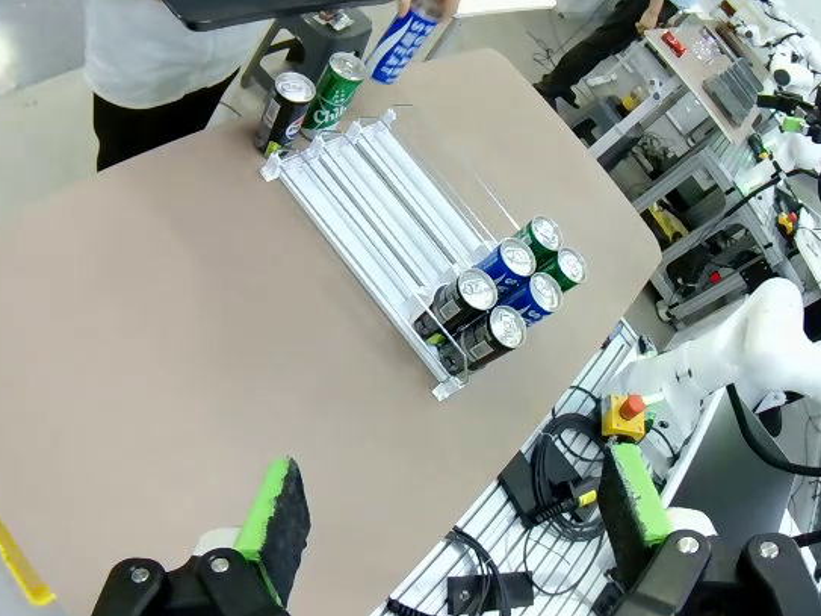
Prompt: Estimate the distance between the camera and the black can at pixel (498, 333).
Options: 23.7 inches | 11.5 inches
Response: 23.7 inches

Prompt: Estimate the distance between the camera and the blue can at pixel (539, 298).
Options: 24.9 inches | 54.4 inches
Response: 24.9 inches

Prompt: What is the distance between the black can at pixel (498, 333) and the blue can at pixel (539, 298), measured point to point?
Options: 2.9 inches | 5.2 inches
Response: 2.9 inches

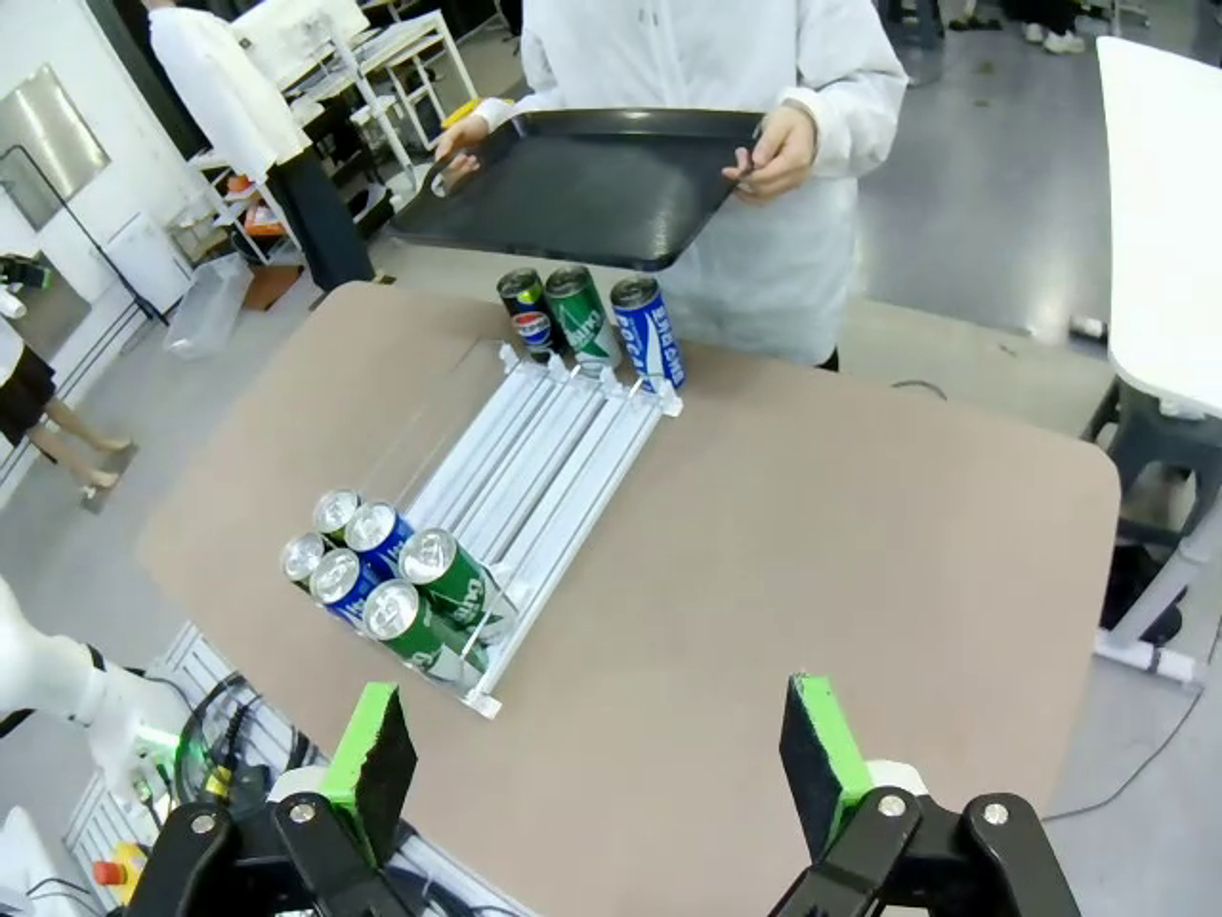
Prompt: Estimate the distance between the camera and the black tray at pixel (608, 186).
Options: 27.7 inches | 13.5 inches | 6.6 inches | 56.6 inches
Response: 27.7 inches

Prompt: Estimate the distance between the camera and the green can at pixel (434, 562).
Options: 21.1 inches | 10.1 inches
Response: 21.1 inches

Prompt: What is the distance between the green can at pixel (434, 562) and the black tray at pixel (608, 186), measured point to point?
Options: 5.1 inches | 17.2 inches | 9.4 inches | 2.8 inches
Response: 17.2 inches

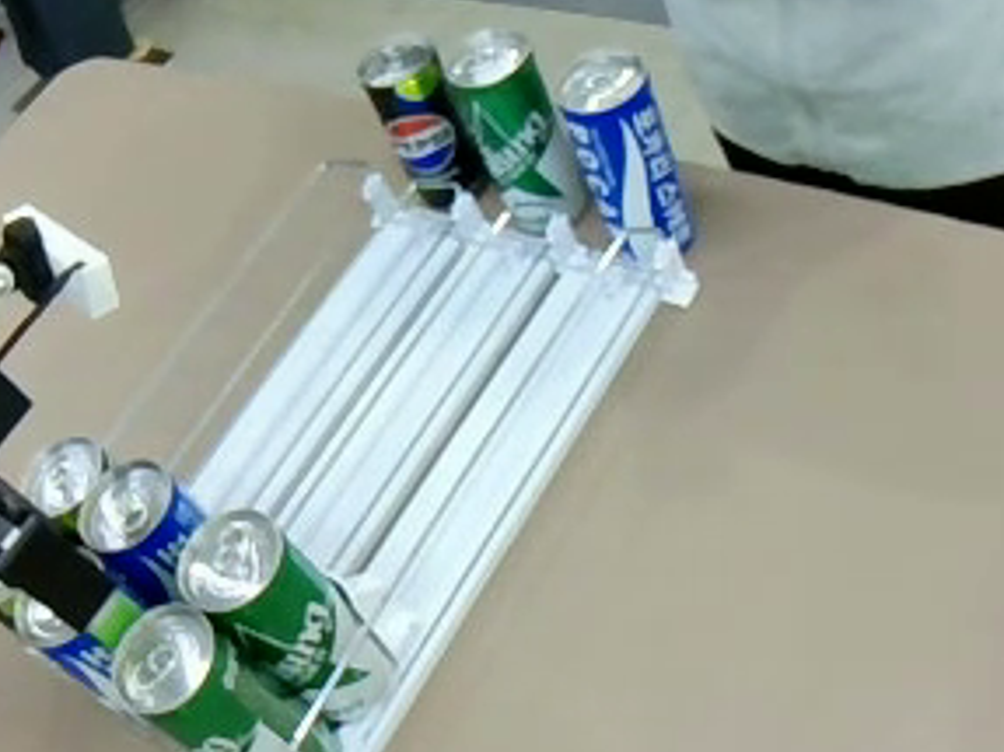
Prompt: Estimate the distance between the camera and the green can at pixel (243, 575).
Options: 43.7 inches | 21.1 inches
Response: 21.1 inches

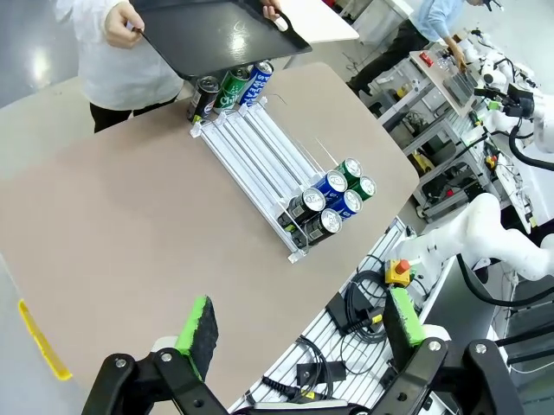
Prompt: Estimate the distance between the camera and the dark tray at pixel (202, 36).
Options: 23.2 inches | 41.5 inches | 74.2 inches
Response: 23.2 inches

